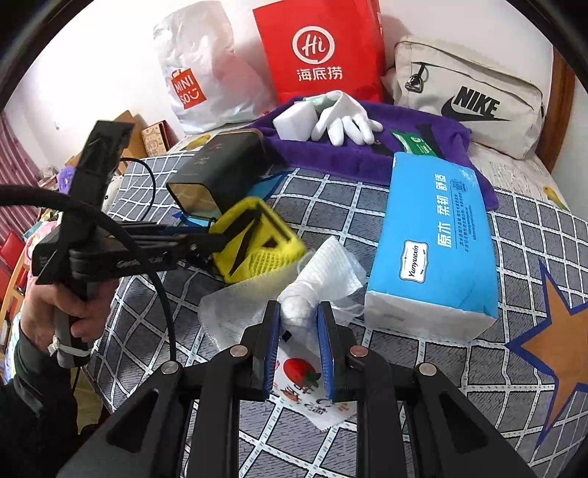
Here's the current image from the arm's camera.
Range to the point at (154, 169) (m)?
Roughly 0.389 meters from the viewpoint.
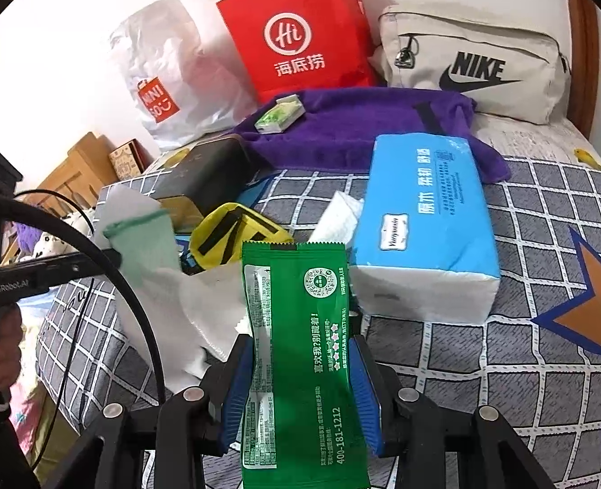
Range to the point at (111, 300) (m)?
Roughly 0.270 meters from the viewpoint.
